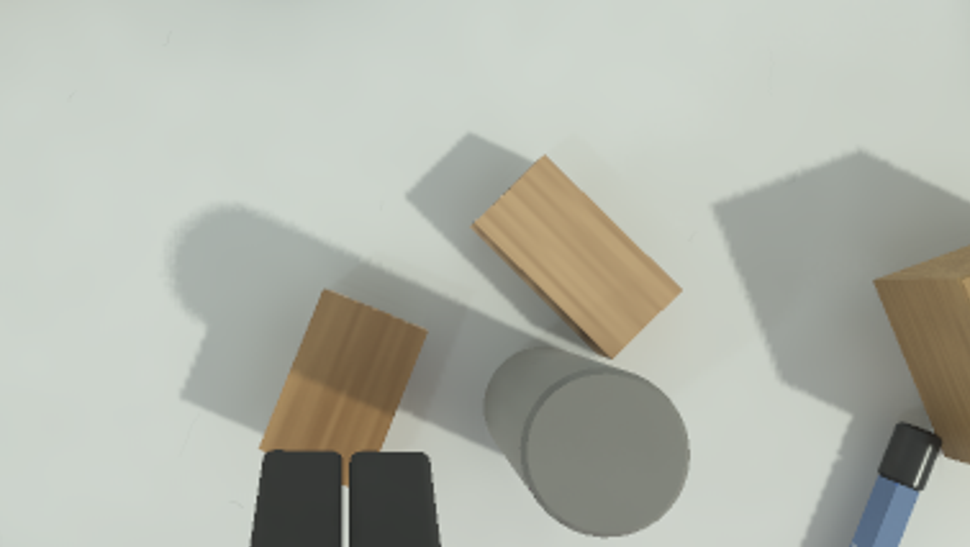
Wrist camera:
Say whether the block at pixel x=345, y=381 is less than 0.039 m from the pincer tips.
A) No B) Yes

A)

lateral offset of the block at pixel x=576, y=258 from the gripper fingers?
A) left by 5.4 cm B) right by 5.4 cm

B)

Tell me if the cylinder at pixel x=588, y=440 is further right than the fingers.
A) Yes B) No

A)

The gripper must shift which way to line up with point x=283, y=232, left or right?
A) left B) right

A)

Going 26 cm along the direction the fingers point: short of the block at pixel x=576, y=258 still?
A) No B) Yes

A)

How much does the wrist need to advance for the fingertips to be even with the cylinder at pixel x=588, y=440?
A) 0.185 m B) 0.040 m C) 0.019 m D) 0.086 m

B)

